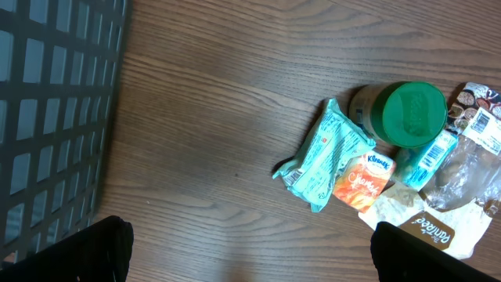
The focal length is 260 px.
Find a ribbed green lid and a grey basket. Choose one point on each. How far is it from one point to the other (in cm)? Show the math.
Ribbed green lid: at (409, 108), depth ~ 24.3 cm
Grey basket: at (63, 34), depth ~ 17.3 cm
Difference across the image ~ 28.5 cm
Depth difference = 24.3 - 17.3 = 7.0 cm
Distance = sqrt(difference across the image**2 + depth difference**2) = sqrt(28.5**2 + 7.0**2) = 29.3 cm
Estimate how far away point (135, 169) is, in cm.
33.5
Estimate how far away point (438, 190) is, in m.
0.313
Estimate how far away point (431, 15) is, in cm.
30.9
